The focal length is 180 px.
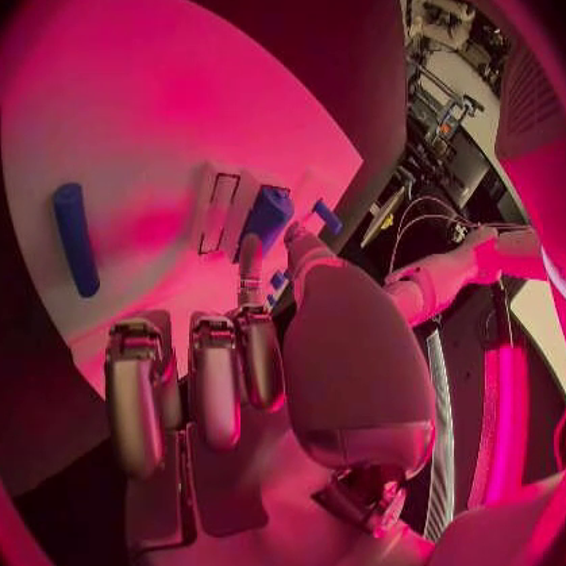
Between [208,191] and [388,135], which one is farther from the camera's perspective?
[388,135]

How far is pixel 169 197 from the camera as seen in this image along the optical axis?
0.10 meters

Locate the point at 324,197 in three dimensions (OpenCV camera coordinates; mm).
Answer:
(64, -105, 263)

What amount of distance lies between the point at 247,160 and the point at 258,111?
0.101ft

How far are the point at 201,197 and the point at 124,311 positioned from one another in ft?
0.32

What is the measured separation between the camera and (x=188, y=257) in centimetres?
14.0

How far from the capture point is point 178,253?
0.13 meters

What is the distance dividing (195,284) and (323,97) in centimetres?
18.7

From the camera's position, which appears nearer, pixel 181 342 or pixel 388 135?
pixel 181 342

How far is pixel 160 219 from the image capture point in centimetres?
9.9

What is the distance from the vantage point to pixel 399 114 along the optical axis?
255 millimetres

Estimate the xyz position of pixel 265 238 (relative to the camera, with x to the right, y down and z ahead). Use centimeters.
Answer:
(-1.4, -2.8, 13.9)

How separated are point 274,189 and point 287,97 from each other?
5.8 centimetres

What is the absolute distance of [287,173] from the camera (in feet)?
0.54

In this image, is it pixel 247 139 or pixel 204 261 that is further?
pixel 204 261

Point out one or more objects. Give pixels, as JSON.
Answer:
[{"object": "blue rod", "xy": [77, 237]}]

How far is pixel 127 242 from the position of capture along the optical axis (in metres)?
0.09

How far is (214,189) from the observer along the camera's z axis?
0.343 ft
